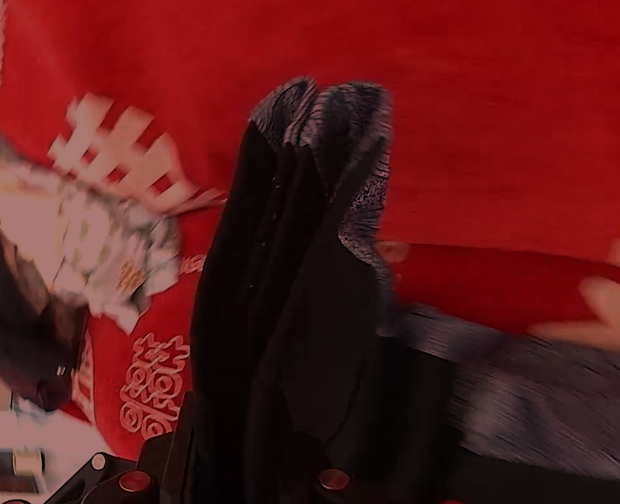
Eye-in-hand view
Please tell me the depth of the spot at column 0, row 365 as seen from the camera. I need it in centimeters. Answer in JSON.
{"answer_cm": 65.3}

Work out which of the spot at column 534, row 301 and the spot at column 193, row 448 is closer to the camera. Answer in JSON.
{"answer": "spot at column 193, row 448"}

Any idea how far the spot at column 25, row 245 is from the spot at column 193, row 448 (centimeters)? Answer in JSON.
{"answer_cm": 72.5}

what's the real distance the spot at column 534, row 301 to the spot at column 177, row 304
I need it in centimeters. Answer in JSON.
{"answer_cm": 47.1}

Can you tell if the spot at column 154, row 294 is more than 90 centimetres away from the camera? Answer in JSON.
{"answer": false}

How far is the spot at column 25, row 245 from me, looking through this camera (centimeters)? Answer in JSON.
{"answer_cm": 60.9}

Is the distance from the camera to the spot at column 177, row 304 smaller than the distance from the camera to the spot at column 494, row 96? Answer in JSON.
{"answer": false}

